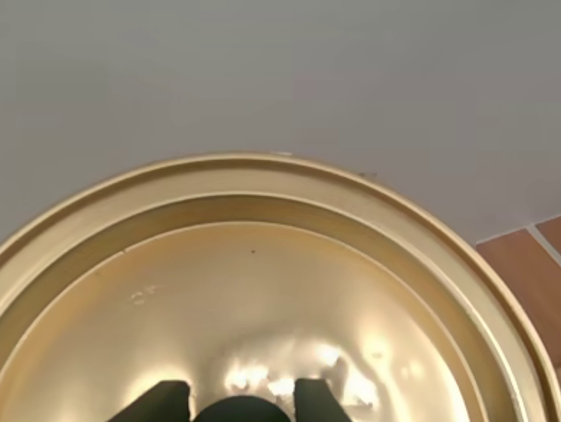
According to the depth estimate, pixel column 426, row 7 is 29 cm from the camera.
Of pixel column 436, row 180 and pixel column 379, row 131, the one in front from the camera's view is pixel column 379, row 131.
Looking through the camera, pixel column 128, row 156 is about 28 cm away.
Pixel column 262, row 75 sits 28 cm from the camera.
